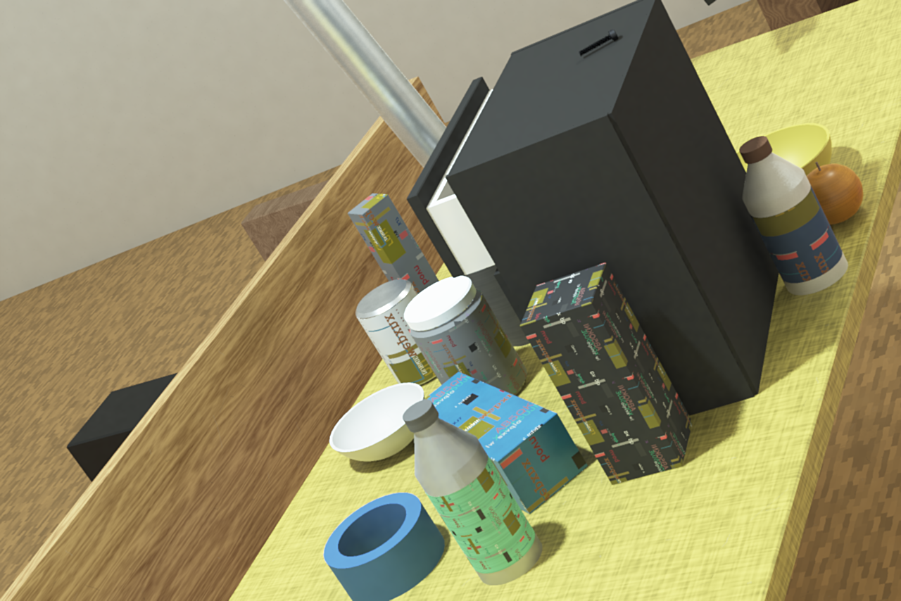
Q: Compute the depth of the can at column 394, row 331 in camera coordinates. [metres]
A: 1.92 m
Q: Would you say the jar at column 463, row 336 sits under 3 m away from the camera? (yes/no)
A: yes
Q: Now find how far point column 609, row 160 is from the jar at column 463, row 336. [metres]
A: 0.36 m
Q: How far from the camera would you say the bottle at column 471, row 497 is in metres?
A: 1.48 m
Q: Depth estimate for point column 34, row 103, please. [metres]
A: 5.83 m
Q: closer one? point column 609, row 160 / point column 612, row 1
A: point column 609, row 160
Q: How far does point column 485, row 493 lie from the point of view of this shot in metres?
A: 1.49 m
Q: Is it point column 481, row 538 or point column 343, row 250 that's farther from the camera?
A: point column 343, row 250
